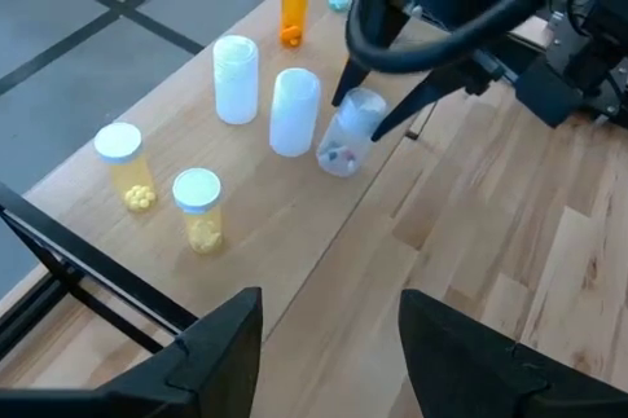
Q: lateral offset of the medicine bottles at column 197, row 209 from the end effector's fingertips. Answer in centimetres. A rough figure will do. Left by 7 cm
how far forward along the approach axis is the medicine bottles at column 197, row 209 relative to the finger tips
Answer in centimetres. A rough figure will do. Roughly 13 cm
